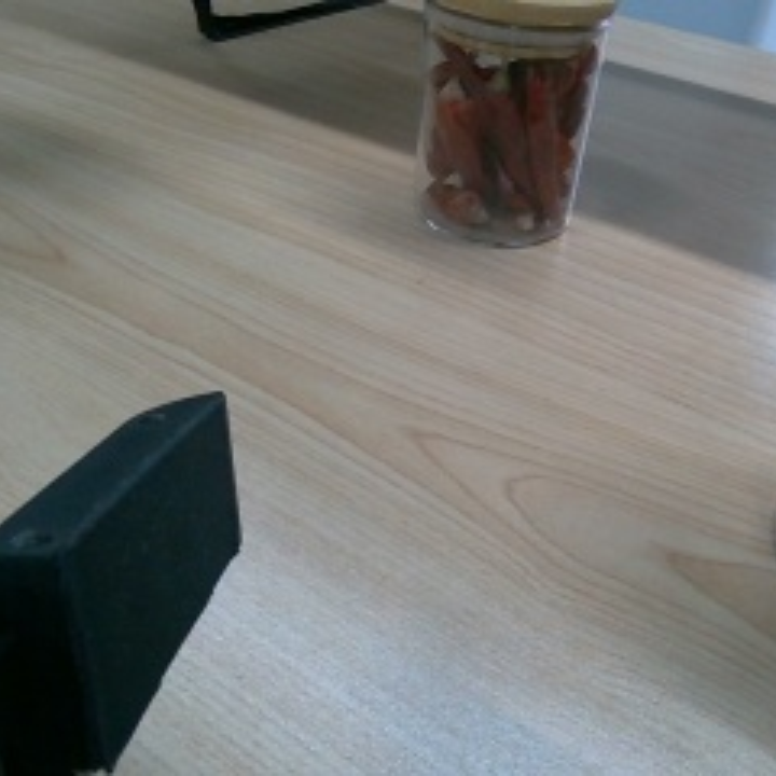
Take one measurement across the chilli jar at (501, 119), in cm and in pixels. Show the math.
Actual size ≈ 4.8 cm
Edges: (423, 116), (587, 124)
Size in the image = √((587 - 423)² + (124 - 116)²) = 164 px
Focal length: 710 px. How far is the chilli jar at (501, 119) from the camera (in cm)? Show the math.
Distance from the camera = focal length · actual size / size in the image = 710 · 4.8 / 164 = 20.8 cm
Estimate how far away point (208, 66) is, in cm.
33.1
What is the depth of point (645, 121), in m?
0.325
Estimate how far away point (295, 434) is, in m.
0.143
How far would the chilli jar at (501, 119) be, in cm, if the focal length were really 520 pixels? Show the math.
Distance from the camera = focal length · actual size / size in the image = 520 · 4.8 / 164 = 15.2 cm
